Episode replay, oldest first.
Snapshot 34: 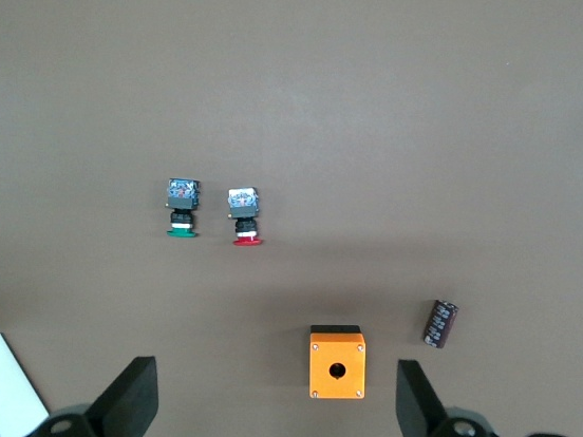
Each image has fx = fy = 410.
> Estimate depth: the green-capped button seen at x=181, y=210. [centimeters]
56.0 centimeters
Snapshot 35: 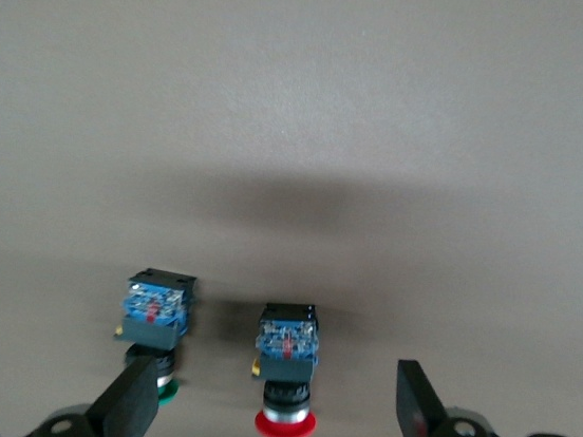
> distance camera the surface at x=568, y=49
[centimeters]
22.9 centimeters
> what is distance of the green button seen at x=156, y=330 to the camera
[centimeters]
24.3 centimeters
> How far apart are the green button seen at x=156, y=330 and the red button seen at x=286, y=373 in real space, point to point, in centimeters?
8.0 centimeters
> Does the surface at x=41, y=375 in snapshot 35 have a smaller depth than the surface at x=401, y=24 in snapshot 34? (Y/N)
Y
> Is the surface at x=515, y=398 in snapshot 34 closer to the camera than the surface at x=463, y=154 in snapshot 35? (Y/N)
N
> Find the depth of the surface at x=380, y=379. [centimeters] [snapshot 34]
59.4 centimeters
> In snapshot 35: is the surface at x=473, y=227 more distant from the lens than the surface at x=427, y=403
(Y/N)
Y
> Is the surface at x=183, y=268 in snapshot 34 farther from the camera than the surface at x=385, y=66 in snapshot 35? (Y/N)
Y
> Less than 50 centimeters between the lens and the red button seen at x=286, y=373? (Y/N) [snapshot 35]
Y
